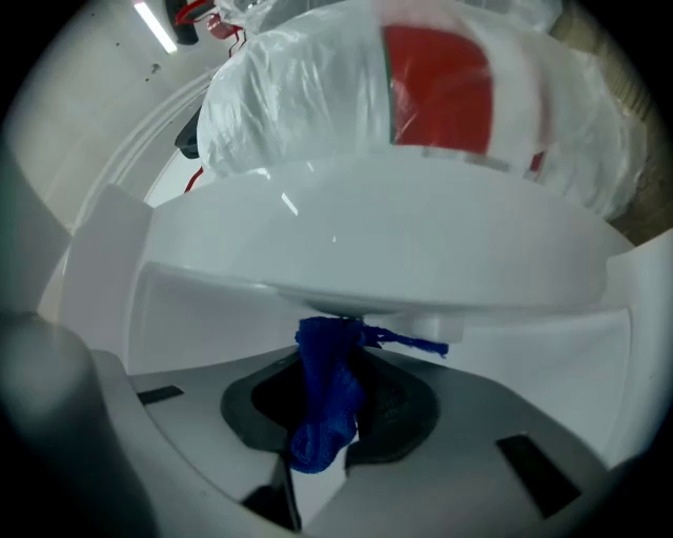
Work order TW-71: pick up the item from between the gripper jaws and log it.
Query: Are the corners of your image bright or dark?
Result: Dark
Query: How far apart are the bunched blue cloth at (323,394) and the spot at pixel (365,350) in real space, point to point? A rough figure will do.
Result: 0.04 meters
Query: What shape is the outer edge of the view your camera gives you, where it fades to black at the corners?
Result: Round
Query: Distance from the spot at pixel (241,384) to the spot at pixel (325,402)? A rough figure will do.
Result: 0.05 meters
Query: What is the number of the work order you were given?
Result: TW-71
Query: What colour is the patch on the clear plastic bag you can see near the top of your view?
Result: The patch on the plastic bag is red.
